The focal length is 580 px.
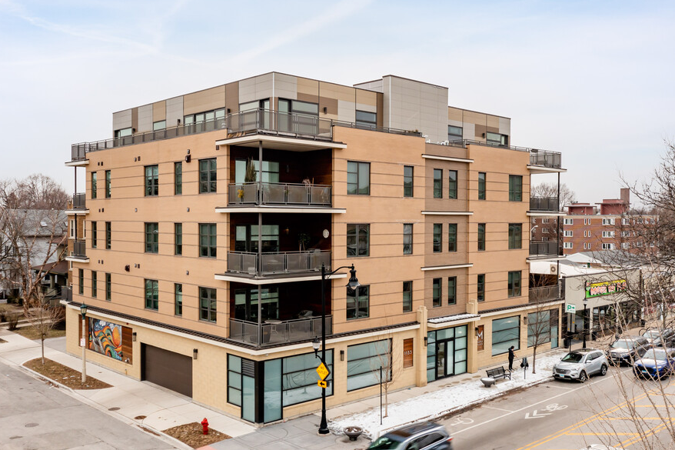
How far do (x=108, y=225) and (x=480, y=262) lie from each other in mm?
22227

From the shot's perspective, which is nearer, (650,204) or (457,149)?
(650,204)

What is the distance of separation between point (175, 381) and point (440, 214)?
16377mm

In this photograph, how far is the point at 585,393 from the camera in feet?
93.5

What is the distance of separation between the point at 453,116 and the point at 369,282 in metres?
14.3

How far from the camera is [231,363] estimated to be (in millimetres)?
25794

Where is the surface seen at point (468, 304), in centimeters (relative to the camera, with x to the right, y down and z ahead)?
(757, 456, 3304)

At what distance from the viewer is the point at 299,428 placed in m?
24.2

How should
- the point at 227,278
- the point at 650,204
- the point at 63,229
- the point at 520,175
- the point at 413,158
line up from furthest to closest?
the point at 63,229 → the point at 520,175 → the point at 413,158 → the point at 227,278 → the point at 650,204

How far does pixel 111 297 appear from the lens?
3416 centimetres

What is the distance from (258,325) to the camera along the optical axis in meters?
24.3

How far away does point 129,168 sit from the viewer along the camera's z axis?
106 feet

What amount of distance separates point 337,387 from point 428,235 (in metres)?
9.74

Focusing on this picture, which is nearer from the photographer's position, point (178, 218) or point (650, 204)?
point (650, 204)

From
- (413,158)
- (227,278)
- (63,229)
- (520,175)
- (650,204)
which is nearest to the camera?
(650,204)

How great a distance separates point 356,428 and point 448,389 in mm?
8144

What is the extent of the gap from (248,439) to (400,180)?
47.5 feet

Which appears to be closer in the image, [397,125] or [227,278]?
[227,278]

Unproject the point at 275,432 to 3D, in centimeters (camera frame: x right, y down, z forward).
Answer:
(-254, 853, 2365)

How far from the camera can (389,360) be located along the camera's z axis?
26.3 meters

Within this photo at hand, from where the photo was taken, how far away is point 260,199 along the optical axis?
81.3ft

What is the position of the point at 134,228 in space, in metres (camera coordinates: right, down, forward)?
(-11.24, 0.21, 32.16)

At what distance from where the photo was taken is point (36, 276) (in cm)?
5677
